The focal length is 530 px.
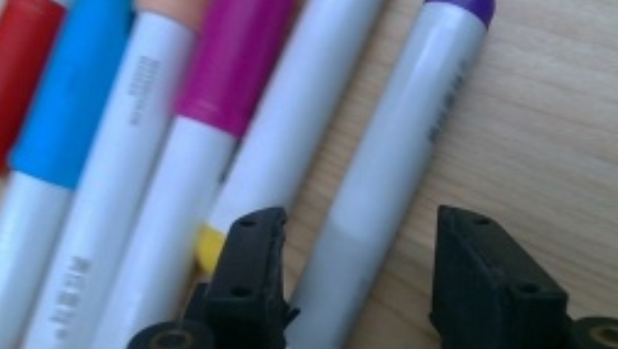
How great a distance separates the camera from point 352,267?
10.7 cm

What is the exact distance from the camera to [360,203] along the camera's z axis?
0.352ft

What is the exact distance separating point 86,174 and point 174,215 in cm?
2.3

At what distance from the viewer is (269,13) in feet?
0.382

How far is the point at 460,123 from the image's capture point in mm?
120

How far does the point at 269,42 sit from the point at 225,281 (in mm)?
63

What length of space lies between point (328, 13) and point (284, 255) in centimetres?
5.4

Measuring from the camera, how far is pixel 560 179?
0.115 meters

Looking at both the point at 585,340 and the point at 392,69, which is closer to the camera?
the point at 585,340

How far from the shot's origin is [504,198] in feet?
0.381

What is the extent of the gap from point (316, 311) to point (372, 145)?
0.117 feet

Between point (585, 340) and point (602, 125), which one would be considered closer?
point (585, 340)

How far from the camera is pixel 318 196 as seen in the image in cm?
12.2

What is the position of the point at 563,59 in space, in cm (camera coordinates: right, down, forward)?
(5.6, -2.5, 11.8)

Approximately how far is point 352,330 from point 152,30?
7.9 cm

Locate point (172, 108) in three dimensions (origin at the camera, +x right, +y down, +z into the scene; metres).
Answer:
(-0.030, -0.014, 0.118)

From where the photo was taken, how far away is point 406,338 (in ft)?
0.377

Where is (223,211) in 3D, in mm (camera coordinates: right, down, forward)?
(-18, 8, 111)

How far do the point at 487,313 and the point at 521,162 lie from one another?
5.5cm

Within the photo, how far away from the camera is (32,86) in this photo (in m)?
0.125
